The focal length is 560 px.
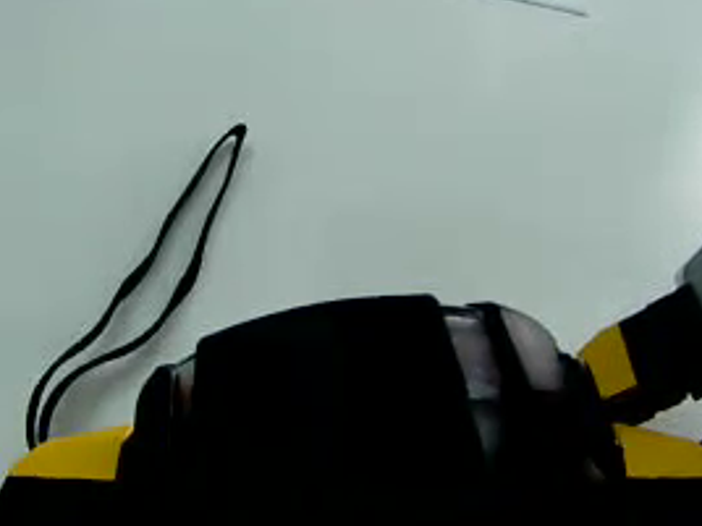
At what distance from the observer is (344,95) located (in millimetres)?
260

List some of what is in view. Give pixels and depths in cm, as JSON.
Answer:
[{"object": "black tape measure", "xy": [344, 396], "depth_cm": 7.1}]

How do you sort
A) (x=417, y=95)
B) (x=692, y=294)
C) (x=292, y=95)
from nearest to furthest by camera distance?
(x=692, y=294) < (x=292, y=95) < (x=417, y=95)

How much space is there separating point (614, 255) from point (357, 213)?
0.374 ft

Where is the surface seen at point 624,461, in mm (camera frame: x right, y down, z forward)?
(48, 38, 87)

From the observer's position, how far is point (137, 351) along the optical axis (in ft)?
0.503

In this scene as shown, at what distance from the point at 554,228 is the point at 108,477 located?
0.197 metres

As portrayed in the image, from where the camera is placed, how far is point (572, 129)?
0.287 metres

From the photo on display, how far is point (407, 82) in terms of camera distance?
0.280 metres

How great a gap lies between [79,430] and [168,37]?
211mm

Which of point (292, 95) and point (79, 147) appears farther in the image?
point (292, 95)

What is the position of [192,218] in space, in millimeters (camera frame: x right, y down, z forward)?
(-56, -15, 189)

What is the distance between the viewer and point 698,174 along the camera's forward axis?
0.944 ft

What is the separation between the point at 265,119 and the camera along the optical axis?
235 millimetres

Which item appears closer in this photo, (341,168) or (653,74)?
(341,168)

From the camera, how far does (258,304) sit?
173mm

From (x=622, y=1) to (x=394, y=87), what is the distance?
42.2cm

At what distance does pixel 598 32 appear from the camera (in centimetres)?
41.5
